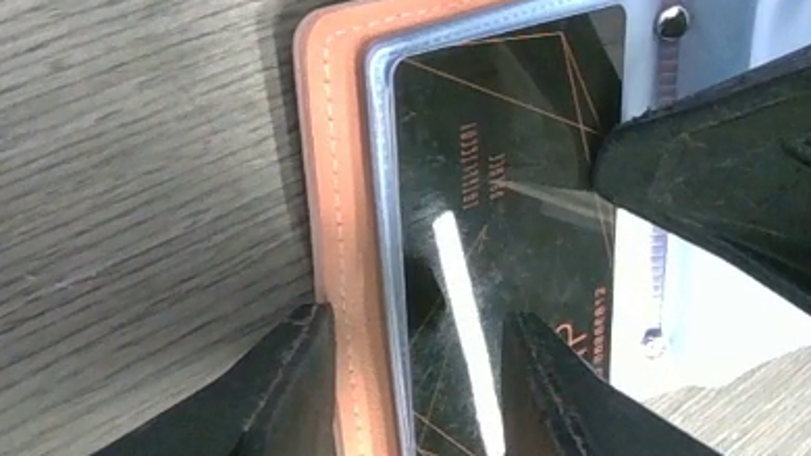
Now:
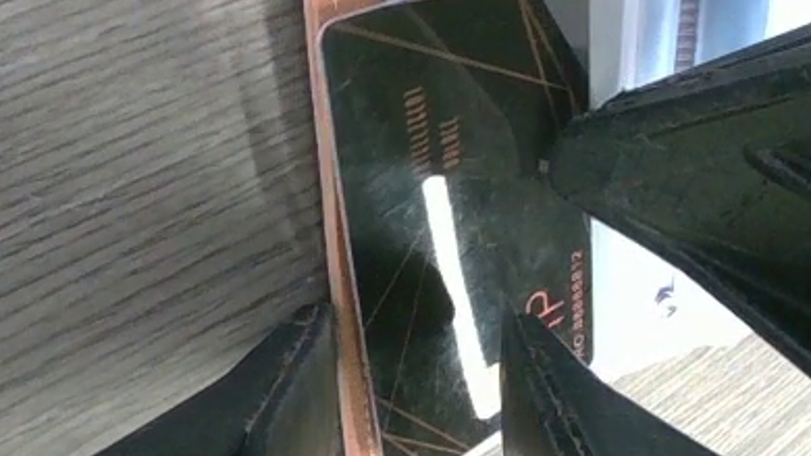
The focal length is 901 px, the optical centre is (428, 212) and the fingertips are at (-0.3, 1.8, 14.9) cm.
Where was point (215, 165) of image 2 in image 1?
[206, 241]
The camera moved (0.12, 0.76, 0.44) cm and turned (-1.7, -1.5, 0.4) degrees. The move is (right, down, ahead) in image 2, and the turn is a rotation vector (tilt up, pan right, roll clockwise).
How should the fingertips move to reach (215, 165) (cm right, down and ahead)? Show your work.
Same point in image 1: (206, 241)
Lens distortion: small
With the camera's turn undone = (206, 241) rotated by (1.7, 1.5, -0.4) degrees = (231, 216)
Shift in y = 216 − 165 = 51 px
Pixels from centre = 216 − 212 = 4 px
Depth = (focal length × move down − pixels from centre × move ahead) ÷ shift = (901 × 0.76 − 4 × 0.44) ÷ 51 = (684.76 − 1.76) ÷ 51 = 683 ÷ 51 = 13.4 cm
Right of the camera = (x − centre x) × depth ÷ focal length = (215 − 428) × 13.4 ÷ 901 = -3.2 cm
Down from the camera = (y − centre y) × depth ÷ focal length = (165 − 212) × 13.4 ÷ 901 = -0.7 cm
Offset = (right, down, depth) − fingertips = (-3.2, -0.7, 13.4) − (-0.3, 1.8, 14.9) = (-2.9, -2.5, -1.5) cm
Would closing now pinch that exact spot? no
